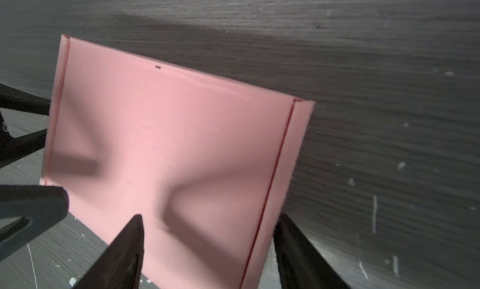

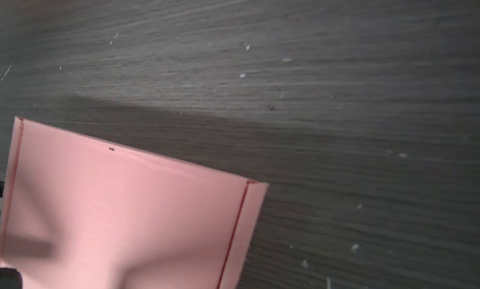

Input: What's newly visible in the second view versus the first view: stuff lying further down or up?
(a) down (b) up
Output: b
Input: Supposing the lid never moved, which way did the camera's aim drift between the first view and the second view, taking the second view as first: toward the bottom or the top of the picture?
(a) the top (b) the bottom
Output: b
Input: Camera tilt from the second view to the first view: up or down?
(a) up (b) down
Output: b
